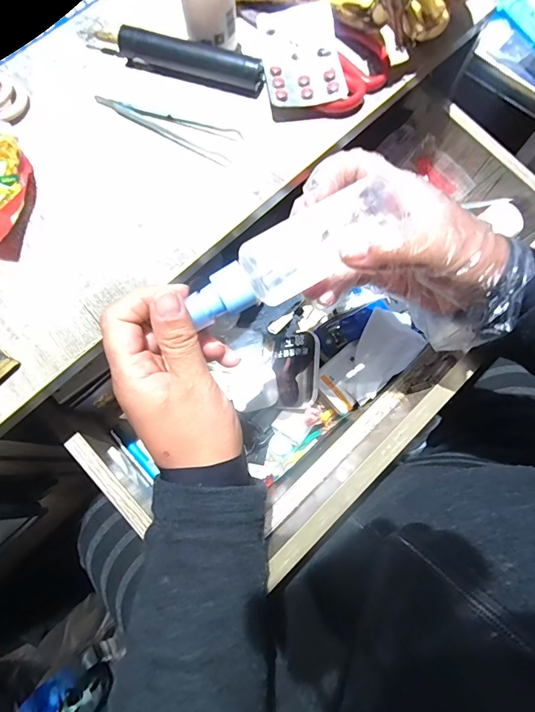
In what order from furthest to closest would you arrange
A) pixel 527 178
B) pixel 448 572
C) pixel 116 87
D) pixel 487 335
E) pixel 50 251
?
pixel 527 178, pixel 116 87, pixel 50 251, pixel 487 335, pixel 448 572

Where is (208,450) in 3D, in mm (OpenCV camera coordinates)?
(-32, 51, 209)

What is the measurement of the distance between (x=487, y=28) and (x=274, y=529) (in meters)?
0.551

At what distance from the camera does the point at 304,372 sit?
402mm

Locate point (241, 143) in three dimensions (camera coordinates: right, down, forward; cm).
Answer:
(-2.2, -17.8, 32.5)

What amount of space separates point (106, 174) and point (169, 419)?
231 millimetres

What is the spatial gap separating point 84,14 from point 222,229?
26.2cm

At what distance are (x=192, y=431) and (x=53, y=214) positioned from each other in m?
0.224

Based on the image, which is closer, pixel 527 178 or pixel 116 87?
pixel 116 87

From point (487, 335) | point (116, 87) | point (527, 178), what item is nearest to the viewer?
point (487, 335)

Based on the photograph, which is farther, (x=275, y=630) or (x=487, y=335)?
(x=275, y=630)

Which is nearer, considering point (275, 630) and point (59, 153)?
point (59, 153)

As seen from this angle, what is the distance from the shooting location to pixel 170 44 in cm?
33.3

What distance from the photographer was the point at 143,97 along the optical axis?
334mm

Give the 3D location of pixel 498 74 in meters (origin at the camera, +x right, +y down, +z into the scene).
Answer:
(0.253, -0.308, 0.424)

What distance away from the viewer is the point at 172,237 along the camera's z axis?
0.302 m

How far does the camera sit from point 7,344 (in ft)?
0.911

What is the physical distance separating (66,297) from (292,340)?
0.224 m

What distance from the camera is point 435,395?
314 mm

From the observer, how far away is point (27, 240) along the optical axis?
30.1 cm

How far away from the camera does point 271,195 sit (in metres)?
0.317

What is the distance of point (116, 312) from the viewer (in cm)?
21.8

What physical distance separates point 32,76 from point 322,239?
1.040 ft
